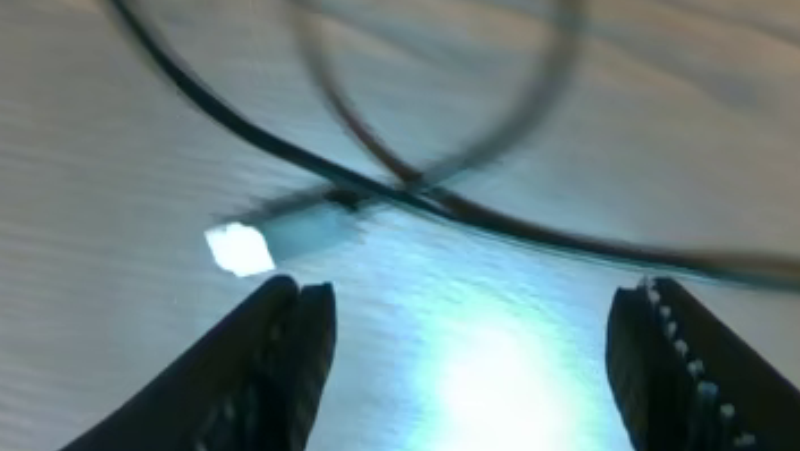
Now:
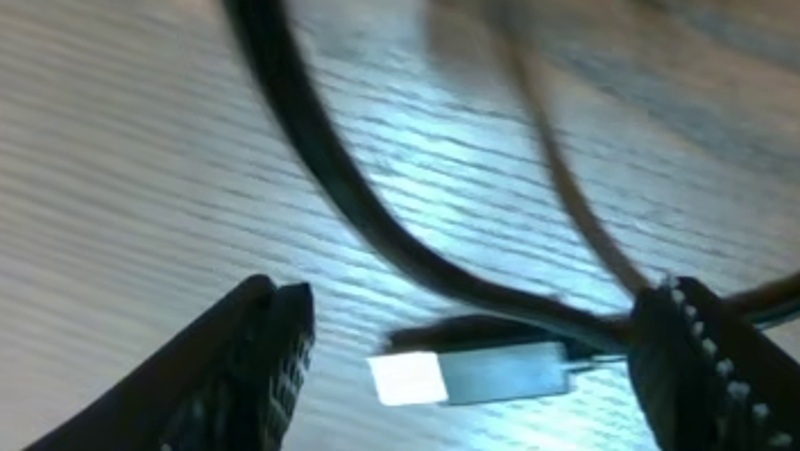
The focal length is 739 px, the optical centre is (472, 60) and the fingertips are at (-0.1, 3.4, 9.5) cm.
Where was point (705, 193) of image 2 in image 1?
[418, 84]
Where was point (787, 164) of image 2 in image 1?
[464, 57]
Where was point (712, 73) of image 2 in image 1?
[412, 4]
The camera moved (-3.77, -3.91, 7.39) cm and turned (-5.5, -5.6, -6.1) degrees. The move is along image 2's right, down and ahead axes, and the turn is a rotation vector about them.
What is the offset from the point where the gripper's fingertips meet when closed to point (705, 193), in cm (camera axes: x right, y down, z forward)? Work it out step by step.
In image 1: (418, 84)
Lens distortion: small
With the camera's turn undone = (418, 84) rotated by (5.5, 5.6, 6.1) degrees = (492, 11)
Disparity in x = 492 - 705 = -213 px
Pixels from centre = 492 - 472 = 20 px
Depth = (focal length * move right - pixels from centre * move ahead) / disparity = (739 * (-3.77) - 20 * 7.39) / (-213) = (-2786.03 - 147.8) / (-213) = -2933.83 / (-213) = 13.8 cm
Right of the camera = (x - centre x) * depth / focal length = (705 - 472) * 13.8 / 739 = 4.4 cm
Down from the camera = (y - centre y) * depth / focal length = (193 - 60) * 13.8 / 739 = 2.5 cm
From the fingertips = (right, down, depth) - fingertips = (4.4, 2.5, 13.8) - (-0.1, 3.4, 9.5) = (4.5, -0.9, 4.3) cm
Between the fingers? no
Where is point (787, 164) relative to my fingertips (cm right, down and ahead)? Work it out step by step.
In image 1: (464, 57)
Lens distortion: small
With the camera's turn undone = (464, 57) rotated by (5.5, 5.6, 6.1) degrees = (541, -11)
Disparity in x = 541 - 787 = -246 px
Pixels from centre = 541 - 472 = 69 px
Depth = (focal length * move right - pixels from centre * move ahead) / disparity = (739 * (-3.77) - 69 * 7.39) / (-246) = (-2786.03 - 509.91) / (-246) = -3295.94 / (-246) = 13.4 cm
Right of the camera = (x - centre x) * depth / focal length = (787 - 472) * 13.4 / 739 = 5.7 cm
Down from the camera = (y - centre y) * depth / focal length = (164 - 60) * 13.4 / 739 = 1.9 cm
From the fingertips = (right, down, depth) - fingertips = (5.7, 1.9, 13.4) - (-0.1, 3.4, 9.5) = (5.8, -1.5, 3.9) cm
Between the fingers? no
